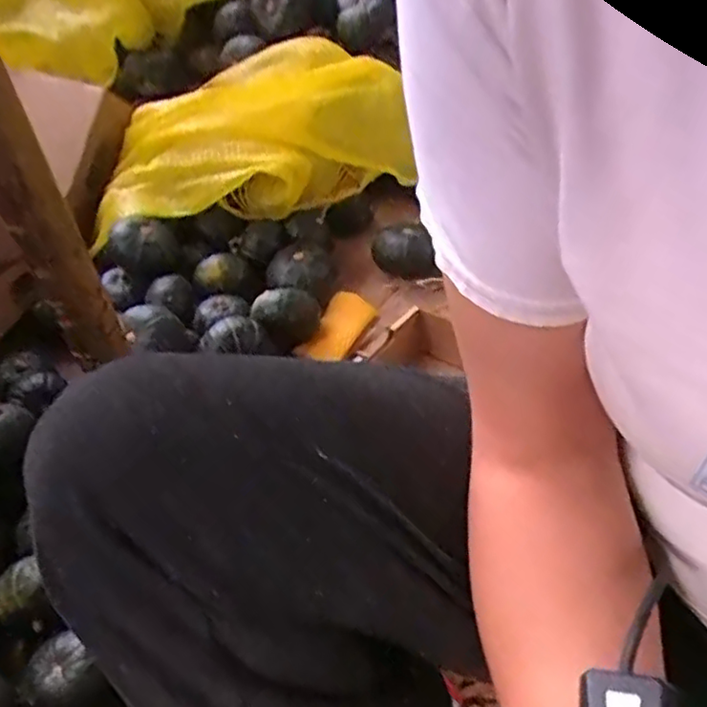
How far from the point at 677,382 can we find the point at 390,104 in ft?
2.878

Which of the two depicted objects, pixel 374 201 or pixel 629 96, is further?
pixel 374 201

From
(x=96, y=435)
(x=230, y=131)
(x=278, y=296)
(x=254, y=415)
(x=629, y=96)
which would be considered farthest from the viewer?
(x=230, y=131)

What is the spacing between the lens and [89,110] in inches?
43.25

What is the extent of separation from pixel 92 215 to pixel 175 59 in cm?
29.6

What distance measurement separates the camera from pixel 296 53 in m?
1.015

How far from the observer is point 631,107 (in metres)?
0.187

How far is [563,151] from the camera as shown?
198mm

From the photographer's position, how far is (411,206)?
1002 mm

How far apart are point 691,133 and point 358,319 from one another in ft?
2.362

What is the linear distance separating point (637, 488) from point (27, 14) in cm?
98.6

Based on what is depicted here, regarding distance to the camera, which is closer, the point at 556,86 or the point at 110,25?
the point at 556,86

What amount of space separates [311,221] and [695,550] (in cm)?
75.5

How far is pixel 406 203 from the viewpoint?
39.42 inches

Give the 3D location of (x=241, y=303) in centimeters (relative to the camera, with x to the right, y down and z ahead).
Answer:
(-15.0, -6.7, 88.4)

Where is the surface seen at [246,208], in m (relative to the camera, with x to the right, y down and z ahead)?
(-0.154, -0.209, 0.957)

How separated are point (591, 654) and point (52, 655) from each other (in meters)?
0.494

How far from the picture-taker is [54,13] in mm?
1026

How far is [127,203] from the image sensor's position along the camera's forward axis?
37.64 inches

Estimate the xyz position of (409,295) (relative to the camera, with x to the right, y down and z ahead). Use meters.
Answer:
(0.079, -0.082, 0.935)

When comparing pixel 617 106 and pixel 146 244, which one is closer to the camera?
pixel 617 106

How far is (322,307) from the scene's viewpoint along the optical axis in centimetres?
89.7

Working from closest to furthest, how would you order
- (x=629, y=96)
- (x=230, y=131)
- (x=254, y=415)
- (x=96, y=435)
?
(x=629, y=96) → (x=96, y=435) → (x=254, y=415) → (x=230, y=131)
